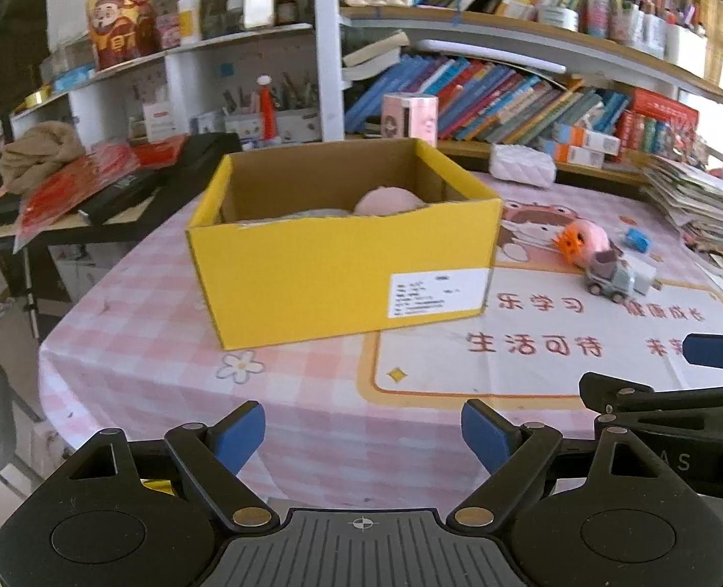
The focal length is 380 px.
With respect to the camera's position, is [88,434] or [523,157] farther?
[523,157]

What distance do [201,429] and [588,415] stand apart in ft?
0.89

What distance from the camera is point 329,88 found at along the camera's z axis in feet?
2.16

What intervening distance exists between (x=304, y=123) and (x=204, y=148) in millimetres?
262

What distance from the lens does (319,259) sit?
0.902 ft

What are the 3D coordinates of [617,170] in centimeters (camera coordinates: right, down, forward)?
(56.4, -28.3, 67.2)

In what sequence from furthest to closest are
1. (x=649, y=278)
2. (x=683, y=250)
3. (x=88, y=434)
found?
1. (x=683, y=250)
2. (x=88, y=434)
3. (x=649, y=278)

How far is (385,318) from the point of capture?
32.0 cm

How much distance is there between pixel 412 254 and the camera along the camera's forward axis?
28.8cm

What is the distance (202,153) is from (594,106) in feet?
2.78

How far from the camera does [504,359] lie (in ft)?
0.97

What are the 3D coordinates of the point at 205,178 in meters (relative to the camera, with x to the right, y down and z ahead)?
(-0.303, -0.227, 0.676)

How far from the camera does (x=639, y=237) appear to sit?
1.468 ft

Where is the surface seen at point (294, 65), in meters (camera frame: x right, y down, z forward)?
(-0.181, -0.616, 0.877)

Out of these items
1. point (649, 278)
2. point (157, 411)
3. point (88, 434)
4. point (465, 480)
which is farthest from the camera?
point (88, 434)

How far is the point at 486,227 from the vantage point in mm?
286

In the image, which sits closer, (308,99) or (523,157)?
(523,157)

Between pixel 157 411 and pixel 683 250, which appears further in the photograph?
pixel 683 250

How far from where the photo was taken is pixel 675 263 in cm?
43.4

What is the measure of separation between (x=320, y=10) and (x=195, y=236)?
1.927ft

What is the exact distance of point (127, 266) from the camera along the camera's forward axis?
1.443 ft

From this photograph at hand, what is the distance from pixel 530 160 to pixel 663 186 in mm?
282
